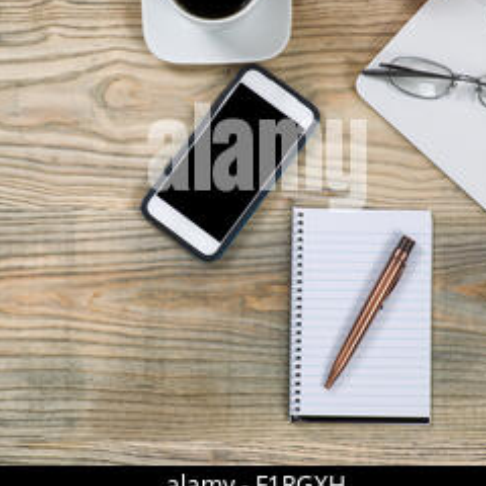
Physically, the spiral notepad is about 15.2 cm in length.
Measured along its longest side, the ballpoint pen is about 12.3 cm.
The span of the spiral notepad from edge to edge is 10.1 cm.
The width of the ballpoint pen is 1.1 cm.
